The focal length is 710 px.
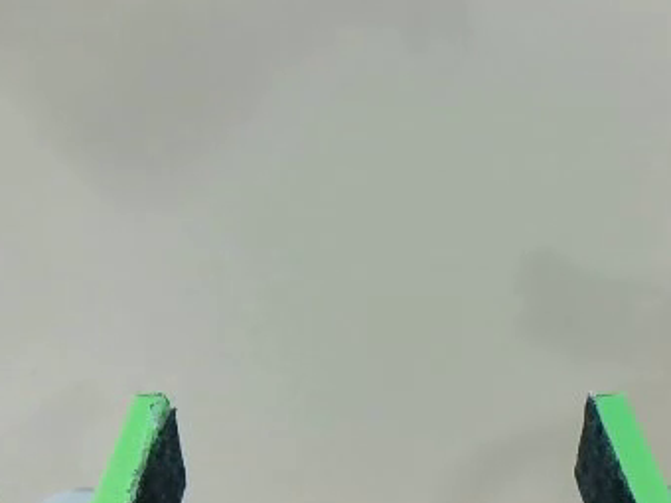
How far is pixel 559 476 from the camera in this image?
1.109 ft

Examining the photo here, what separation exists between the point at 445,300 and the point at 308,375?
78 millimetres

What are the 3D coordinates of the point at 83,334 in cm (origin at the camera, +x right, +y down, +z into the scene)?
(-13.8, 4.5, 37.3)

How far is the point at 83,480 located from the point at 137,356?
0.266ft

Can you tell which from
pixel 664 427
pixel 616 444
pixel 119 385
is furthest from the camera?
pixel 119 385

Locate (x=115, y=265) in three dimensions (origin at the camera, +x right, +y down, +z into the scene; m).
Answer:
(-0.118, 0.008, 0.371)

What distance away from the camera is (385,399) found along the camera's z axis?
35.1 centimetres

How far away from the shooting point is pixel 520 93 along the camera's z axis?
1.133 feet

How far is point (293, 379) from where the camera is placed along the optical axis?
35.7 centimetres

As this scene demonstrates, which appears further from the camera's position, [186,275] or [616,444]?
[186,275]

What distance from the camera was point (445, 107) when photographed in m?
0.350

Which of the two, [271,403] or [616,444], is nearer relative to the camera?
[616,444]

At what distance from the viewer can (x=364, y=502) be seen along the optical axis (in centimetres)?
35.1

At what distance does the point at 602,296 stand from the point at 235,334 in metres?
0.186

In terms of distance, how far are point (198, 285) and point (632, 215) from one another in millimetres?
224

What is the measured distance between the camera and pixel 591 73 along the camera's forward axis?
34.1cm

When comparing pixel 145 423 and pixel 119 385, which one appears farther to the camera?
pixel 119 385

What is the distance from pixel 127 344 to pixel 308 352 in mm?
99

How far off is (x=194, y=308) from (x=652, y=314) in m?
0.234

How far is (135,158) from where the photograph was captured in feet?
1.197

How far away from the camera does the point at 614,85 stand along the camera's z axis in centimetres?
33.9

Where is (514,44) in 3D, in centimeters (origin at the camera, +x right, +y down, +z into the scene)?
(9.0, -10.6, 34.6)

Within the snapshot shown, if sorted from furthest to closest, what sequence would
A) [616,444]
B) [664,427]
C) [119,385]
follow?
[119,385] → [664,427] → [616,444]
